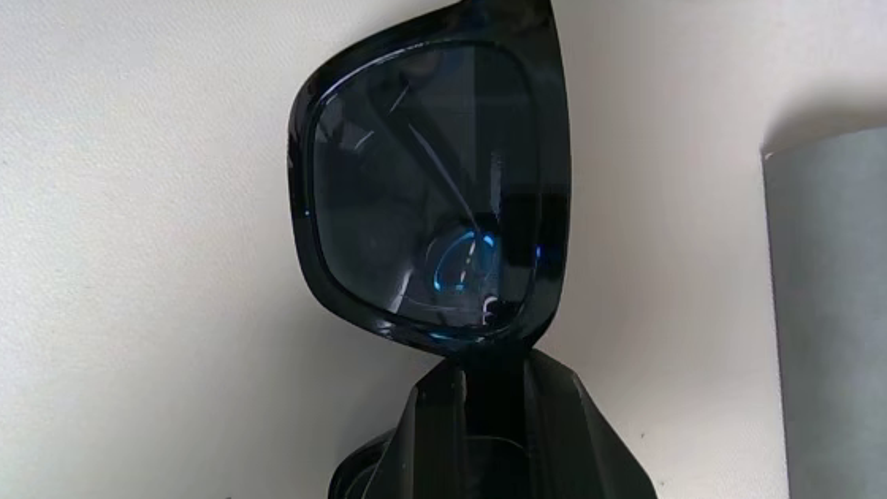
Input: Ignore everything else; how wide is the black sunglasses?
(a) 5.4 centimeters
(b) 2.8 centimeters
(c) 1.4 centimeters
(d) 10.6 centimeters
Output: (a)
